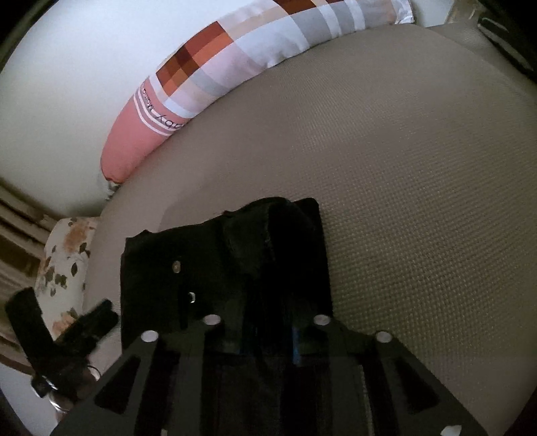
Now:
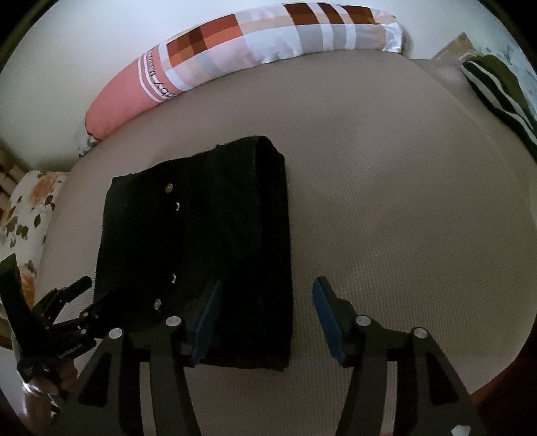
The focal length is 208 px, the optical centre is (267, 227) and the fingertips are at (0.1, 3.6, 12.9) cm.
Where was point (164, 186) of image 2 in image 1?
[172, 263]
